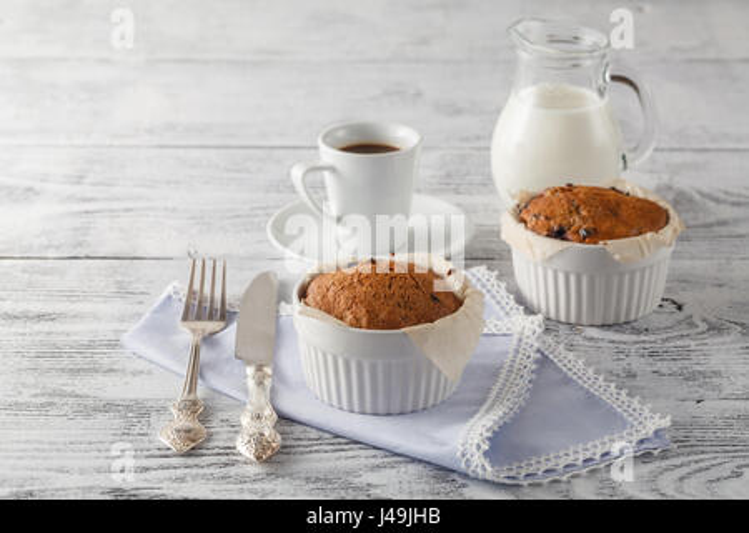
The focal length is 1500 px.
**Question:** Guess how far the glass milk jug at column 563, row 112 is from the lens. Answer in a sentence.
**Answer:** From the viewpoint of this photo, the glass milk jug at column 563, row 112 is 97.3 cm away.

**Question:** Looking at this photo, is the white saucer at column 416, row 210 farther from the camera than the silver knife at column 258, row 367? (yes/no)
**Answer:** Yes

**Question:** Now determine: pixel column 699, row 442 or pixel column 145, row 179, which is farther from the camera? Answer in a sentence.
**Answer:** Comparing pixel column 699, row 442 with pixel column 145, row 179, the object at greater depth is pixel column 145, row 179.

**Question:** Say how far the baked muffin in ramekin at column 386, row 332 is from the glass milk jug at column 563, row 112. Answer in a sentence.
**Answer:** Going straight from the baked muffin in ramekin at column 386, row 332 to the glass milk jug at column 563, row 112 covers 27.6 cm.

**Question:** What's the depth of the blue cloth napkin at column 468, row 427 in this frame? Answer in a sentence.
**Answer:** The estimated depth of the blue cloth napkin at column 468, row 427 from the camera is 75.8 cm.

